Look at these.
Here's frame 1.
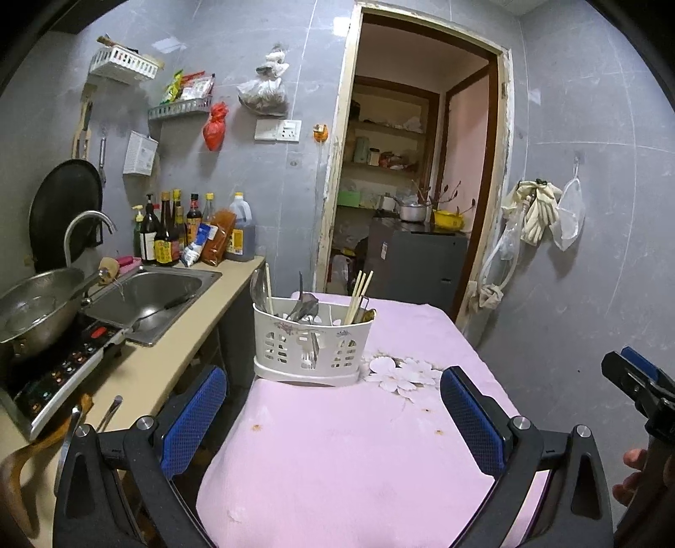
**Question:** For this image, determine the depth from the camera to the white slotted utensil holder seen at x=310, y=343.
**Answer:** 38.5 cm.

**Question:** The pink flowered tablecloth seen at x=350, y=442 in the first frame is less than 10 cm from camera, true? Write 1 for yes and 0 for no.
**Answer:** 0

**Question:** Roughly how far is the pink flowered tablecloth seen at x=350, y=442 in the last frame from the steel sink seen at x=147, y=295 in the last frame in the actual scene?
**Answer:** 83.2 cm.

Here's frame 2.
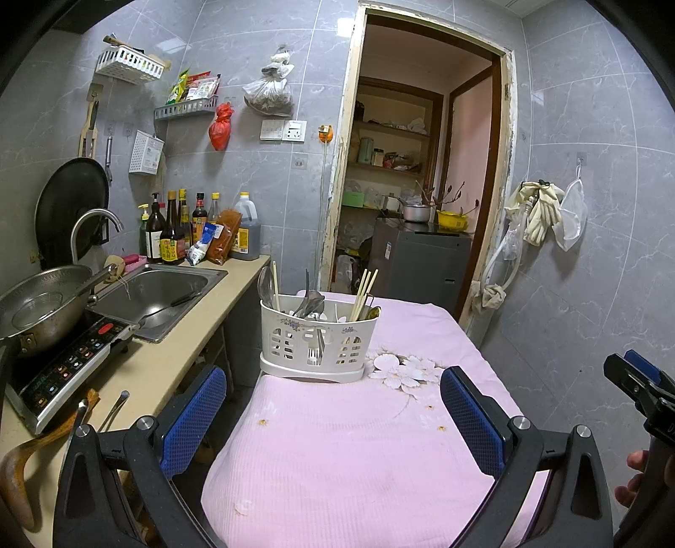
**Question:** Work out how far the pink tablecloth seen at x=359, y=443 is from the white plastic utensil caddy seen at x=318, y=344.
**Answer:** 16.3 cm.

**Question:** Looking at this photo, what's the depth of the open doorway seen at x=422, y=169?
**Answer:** 204.9 cm.

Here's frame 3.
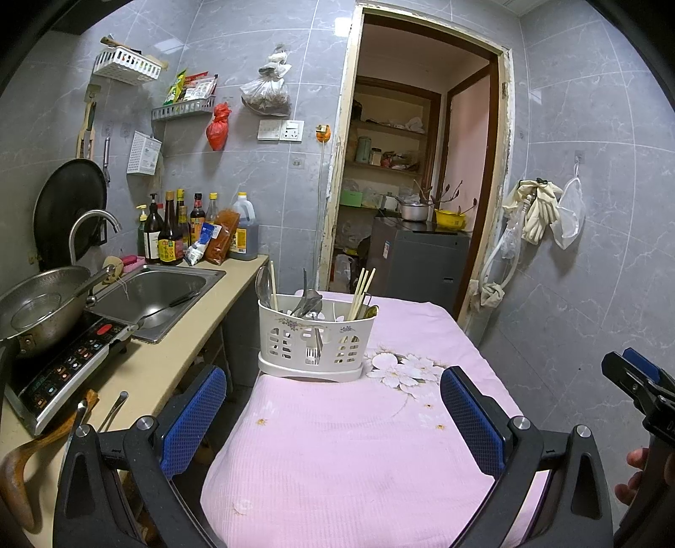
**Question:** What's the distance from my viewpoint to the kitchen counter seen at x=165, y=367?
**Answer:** 37.9 cm.

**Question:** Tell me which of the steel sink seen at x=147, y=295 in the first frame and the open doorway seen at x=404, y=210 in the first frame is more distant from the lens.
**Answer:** The open doorway.

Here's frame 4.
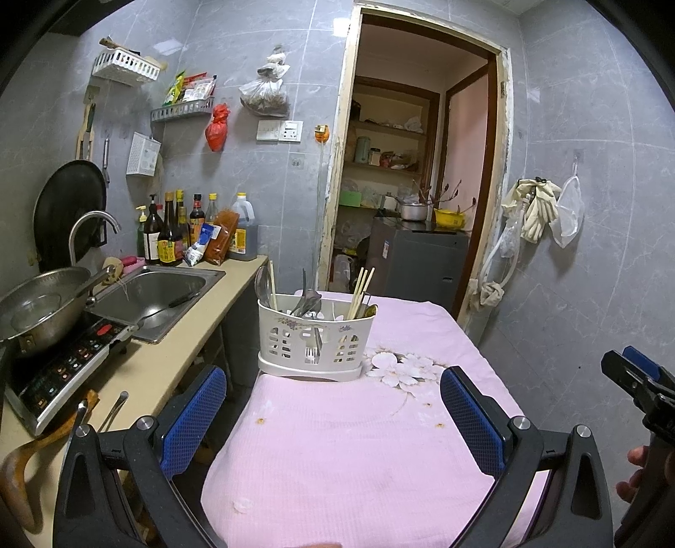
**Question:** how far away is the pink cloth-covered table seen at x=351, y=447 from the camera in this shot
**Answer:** 30.9 cm.

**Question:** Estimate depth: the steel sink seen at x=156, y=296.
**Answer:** 78.1 cm.

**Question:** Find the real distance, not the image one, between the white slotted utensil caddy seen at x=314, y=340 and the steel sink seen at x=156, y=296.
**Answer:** 72.3 cm.

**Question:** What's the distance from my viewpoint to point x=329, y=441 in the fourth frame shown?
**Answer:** 31.5 cm.

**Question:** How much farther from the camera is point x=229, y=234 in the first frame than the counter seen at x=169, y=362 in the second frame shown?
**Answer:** 47.6 cm.

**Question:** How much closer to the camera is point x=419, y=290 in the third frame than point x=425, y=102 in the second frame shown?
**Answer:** 25.4 cm.

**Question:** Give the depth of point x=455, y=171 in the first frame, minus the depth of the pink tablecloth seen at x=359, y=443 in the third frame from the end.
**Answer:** 128.1 cm.

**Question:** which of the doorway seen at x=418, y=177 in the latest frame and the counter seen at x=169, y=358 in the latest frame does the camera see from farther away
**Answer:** The doorway.

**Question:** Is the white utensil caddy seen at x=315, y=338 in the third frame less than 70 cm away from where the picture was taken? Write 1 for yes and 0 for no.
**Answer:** 1

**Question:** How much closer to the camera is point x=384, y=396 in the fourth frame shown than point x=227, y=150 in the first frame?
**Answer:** 42.8 cm.

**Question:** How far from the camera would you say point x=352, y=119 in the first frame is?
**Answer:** 186.3 cm.

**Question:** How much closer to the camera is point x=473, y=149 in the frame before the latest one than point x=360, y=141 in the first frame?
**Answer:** 61.9 cm.

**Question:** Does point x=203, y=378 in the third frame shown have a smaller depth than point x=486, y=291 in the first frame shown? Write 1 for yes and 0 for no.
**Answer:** 1

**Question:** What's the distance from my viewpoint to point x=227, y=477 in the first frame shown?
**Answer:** 23.5 cm.

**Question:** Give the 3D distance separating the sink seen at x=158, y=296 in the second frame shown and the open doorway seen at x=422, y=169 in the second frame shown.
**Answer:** 221.8 cm.

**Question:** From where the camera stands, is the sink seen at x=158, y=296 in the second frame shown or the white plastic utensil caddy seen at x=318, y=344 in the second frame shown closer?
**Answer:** The white plastic utensil caddy.

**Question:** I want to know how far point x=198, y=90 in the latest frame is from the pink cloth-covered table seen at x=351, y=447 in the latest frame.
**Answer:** 117.4 cm.

